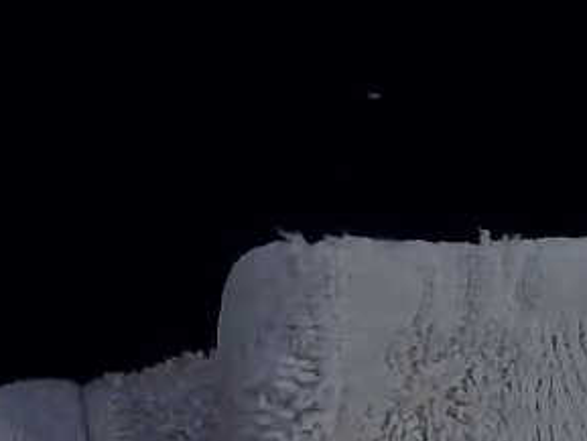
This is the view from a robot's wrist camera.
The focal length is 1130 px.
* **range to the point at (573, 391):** 0.164 m
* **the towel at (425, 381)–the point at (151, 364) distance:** 0.051 m
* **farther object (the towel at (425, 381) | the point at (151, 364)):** The point at (151, 364)
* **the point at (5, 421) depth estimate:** 0.179 m
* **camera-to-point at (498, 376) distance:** 0.162 m
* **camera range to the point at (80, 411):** 0.177 m
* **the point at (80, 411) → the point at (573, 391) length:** 0.078 m
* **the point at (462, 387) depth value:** 0.159 m
